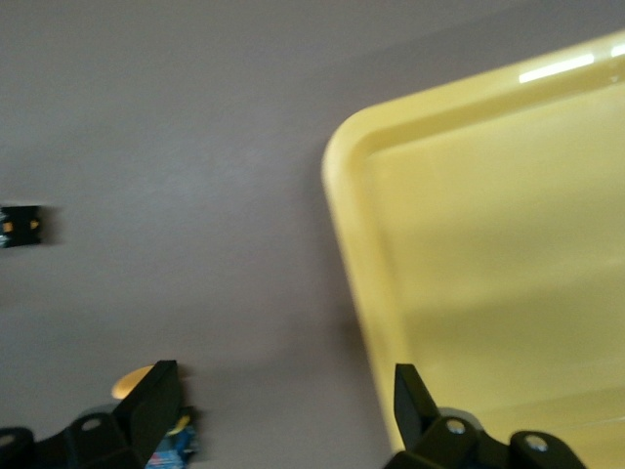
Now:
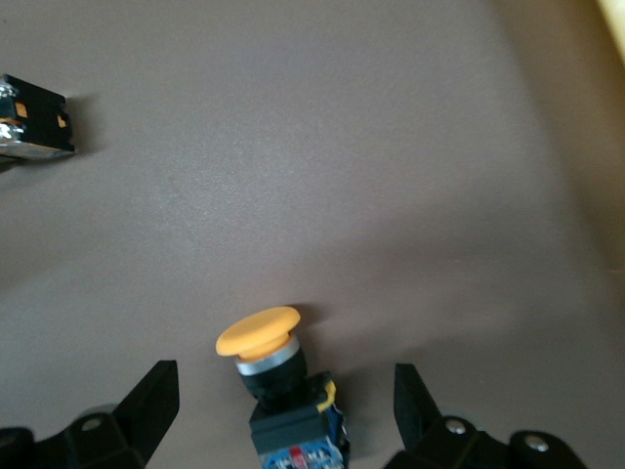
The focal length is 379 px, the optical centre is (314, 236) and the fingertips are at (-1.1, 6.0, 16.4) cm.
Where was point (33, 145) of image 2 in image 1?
[12, 246]
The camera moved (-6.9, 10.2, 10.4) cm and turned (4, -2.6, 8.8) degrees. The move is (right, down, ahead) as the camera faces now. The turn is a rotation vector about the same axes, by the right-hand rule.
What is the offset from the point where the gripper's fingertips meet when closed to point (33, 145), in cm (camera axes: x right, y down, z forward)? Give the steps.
Same point in image 1: (12, 246)
Lens distortion: small
With the camera's turn undone = (12, 246) rotated by (-4, 2.6, -8.8) degrees = (44, 315)
Parallax in y = 315 − 145 = 170 px
Pixels from centre = 315 − 236 = 79 px
Depth = (focal length × move down − pixels from centre × move ahead) / parallax = (379 × 10.2 − 79 × 10.4) / 170 = (3865.8 − 821.6) / 170 = 3044.2 / 170 = 17.9 cm
Right of the camera ≈ -13.5 cm
Down from the camera ≈ -4.4 cm
From the fingertips = (right, down, depth) − fingertips = (-13.5, -4.4, 17.9) − (-1.1, 6.0, 16.4) = (-12.4, -10.4, 1.5) cm
Between the fingers? no
